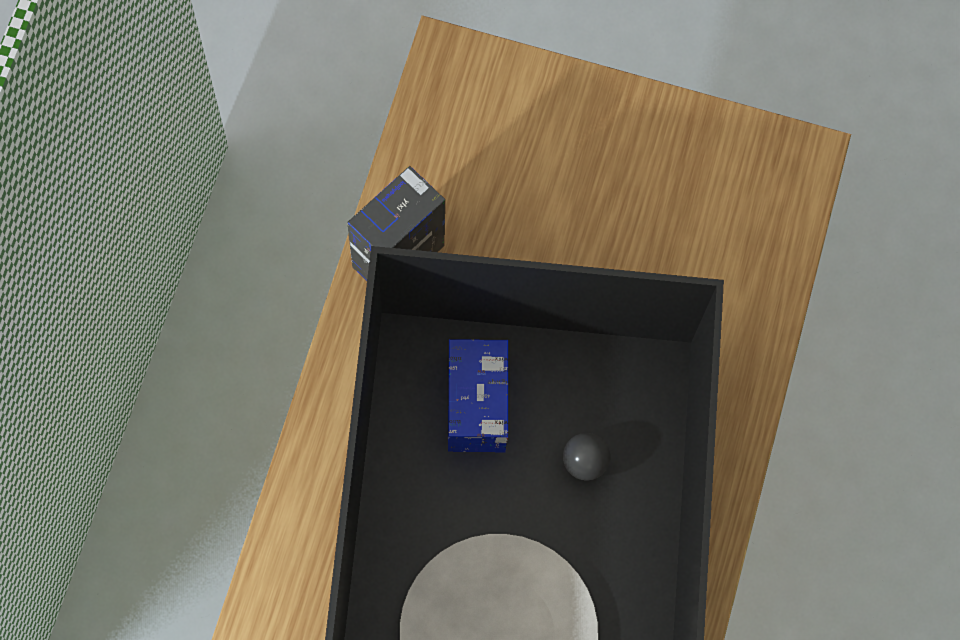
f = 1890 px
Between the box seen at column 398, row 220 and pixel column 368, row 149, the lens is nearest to the box seen at column 398, row 220.
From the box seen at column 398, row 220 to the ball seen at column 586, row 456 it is 0.36 m.
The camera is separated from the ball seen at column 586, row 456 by 2.23 m.
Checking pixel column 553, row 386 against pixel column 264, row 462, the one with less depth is pixel column 553, row 386.
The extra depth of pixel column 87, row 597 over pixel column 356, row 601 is 0.69 m.
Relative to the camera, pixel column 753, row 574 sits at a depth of 2.95 m.
